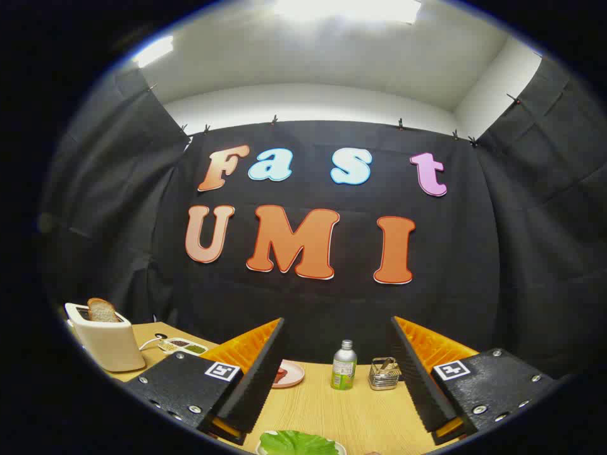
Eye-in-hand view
Question: When you look at this picture and think about how far things are from the camera, which would you say is nearer, the point at <483, 313> or the point at <493, 164>? Format: JSON
Answer: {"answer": "point at <483, 313>"}

Question: From this vantage point, how far off is the point at <394, 105>, in inches? No need to be exact. Format: JSON
Answer: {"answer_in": 58}

Question: depth of the point at <341, 308>
Use inches. No need to be exact. Format: JSON
Answer: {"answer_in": 29}

Question: Is the distance from the camera to the point at <250, 104> smaller than the distance from the camera to the point at <485, 347>? Format: JSON
Answer: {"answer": false}

Question: Give an estimate of the distance between the point at <493, 164> and the point at <208, 289>. Use inches. No need to be exact. Format: JSON
Answer: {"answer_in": 65}

